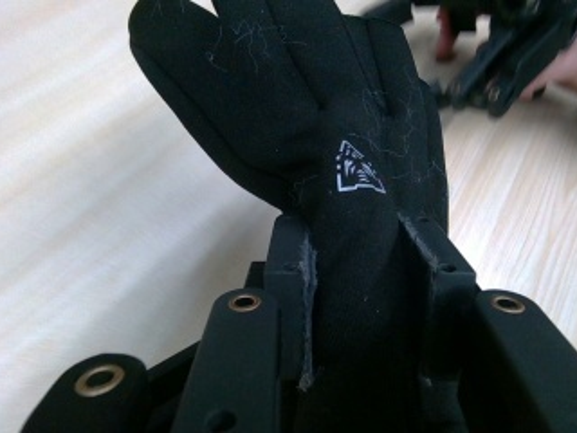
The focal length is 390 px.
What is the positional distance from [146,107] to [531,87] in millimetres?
264

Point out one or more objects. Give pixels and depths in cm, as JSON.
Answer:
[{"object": "glove", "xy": [332, 163], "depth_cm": 9.7}]

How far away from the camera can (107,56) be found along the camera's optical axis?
9.48 inches

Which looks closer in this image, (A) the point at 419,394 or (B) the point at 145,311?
(A) the point at 419,394

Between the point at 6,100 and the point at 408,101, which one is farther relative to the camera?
the point at 6,100

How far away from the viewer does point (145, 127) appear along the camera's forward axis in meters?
0.23

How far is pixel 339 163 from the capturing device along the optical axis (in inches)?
3.80

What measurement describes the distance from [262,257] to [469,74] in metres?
0.16

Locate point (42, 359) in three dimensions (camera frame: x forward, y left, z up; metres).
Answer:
(0.167, 0.100, -0.059)

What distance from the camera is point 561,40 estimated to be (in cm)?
21.5

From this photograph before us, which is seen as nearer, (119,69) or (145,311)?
(145,311)

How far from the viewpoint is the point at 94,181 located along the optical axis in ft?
0.67

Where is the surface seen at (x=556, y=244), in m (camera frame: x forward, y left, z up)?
(0.250, -0.181, -0.019)

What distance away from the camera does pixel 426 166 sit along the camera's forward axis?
12.3 centimetres

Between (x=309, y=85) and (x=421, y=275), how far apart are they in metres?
0.06

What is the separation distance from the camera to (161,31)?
4.48 inches

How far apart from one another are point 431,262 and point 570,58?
255 millimetres

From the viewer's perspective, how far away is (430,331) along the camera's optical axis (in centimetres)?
7.6
